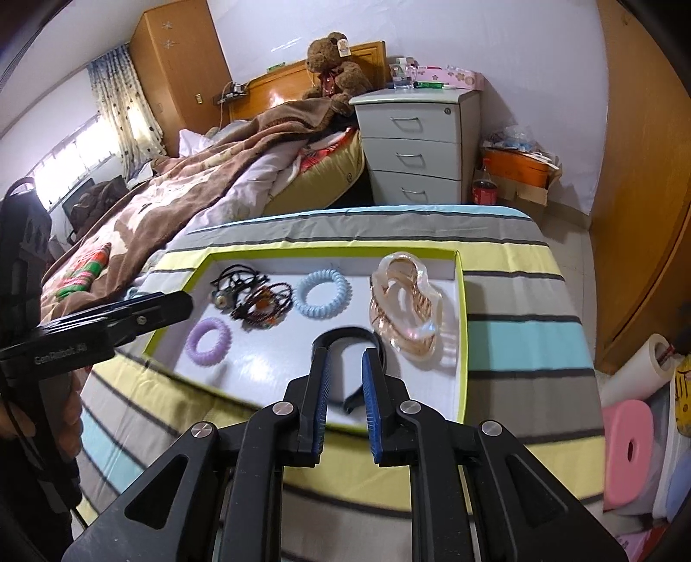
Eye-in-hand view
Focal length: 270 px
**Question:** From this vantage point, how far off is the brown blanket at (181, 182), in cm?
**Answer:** about 103.0 centimeters

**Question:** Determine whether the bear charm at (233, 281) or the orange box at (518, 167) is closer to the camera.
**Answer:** the bear charm

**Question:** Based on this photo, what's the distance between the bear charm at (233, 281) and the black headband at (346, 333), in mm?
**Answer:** about 146 millimeters

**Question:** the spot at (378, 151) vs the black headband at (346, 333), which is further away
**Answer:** the spot at (378, 151)

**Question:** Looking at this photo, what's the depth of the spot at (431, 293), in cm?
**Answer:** about 17.9 centimeters

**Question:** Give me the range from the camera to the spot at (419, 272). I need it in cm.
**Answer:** about 19.9 centimeters

